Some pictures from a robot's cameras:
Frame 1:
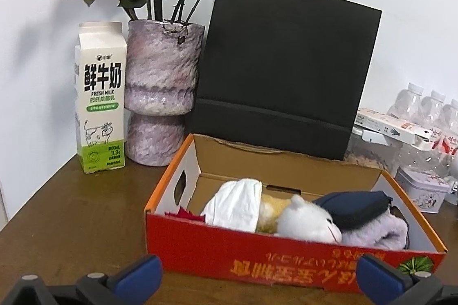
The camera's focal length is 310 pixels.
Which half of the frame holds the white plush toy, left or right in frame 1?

Right

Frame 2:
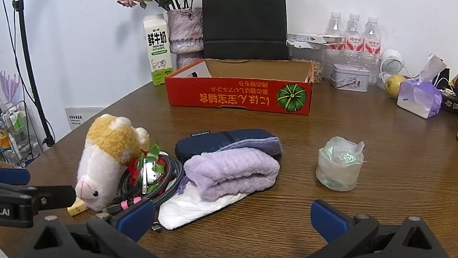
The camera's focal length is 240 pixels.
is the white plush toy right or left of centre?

Left

